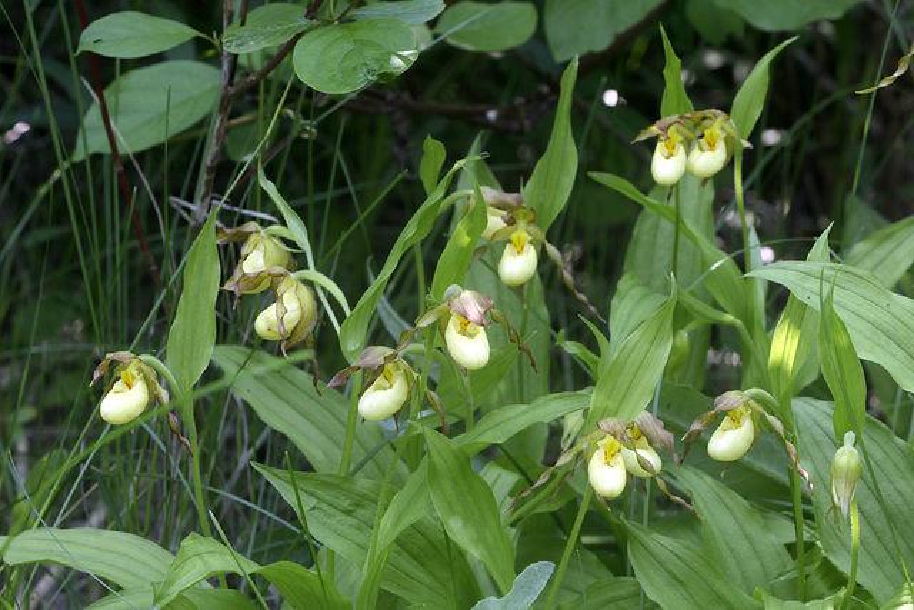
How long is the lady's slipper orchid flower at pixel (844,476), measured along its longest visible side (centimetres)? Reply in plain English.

The true length of the lady's slipper orchid flower at pixel (844,476), not its pixel size, is 4.3 centimeters.

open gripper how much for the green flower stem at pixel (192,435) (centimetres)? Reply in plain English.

A gripper closing on the green flower stem at pixel (192,435) needs an opening of about 0.4 centimeters.

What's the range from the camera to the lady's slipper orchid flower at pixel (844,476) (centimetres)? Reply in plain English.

The distance between the camera and the lady's slipper orchid flower at pixel (844,476) comes out to 59.1 centimeters.

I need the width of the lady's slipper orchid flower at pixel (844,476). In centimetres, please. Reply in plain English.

The estimated width of the lady's slipper orchid flower at pixel (844,476) is 1.3 centimeters.

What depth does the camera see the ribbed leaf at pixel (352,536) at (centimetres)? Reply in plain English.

The ribbed leaf at pixel (352,536) appears at a camera distance of 66.5 centimeters.

